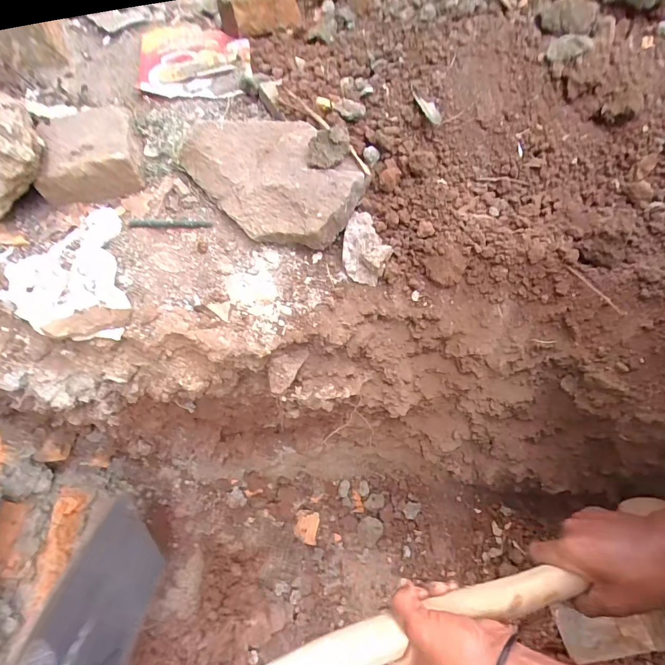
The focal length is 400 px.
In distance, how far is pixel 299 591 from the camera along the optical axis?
619 millimetres

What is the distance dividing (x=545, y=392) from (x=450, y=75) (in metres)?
0.392

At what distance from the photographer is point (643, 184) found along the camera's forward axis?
0.437 meters

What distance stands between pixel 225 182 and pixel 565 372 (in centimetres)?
44.8

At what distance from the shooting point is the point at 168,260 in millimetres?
429

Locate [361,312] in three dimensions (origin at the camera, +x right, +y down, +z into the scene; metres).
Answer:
(0.032, -0.022, 0.442)

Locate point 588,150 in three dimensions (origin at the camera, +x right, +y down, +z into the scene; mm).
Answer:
(290, -205, 447)

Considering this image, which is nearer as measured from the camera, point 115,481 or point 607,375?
point 607,375

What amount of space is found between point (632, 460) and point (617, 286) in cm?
20.2

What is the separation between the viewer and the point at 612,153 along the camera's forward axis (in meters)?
0.444

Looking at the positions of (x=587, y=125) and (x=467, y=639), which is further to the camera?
(x=587, y=125)

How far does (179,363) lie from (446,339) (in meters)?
0.300

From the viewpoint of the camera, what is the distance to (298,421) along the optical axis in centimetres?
54.7

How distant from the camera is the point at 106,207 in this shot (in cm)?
45.7

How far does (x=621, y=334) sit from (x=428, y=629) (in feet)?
1.113

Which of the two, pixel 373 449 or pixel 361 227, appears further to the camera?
pixel 373 449

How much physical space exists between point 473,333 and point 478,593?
0.269 meters

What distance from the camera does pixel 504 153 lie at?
1.494 feet

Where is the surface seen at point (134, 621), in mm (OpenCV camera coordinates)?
(-253, 370, 505)

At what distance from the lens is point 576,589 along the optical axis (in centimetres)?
39.7

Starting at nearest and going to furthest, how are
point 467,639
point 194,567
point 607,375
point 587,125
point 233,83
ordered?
point 467,639 < point 607,375 < point 587,125 < point 233,83 < point 194,567

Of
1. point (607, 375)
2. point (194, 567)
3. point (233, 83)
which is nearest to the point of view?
point (607, 375)

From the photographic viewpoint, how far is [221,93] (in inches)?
23.25
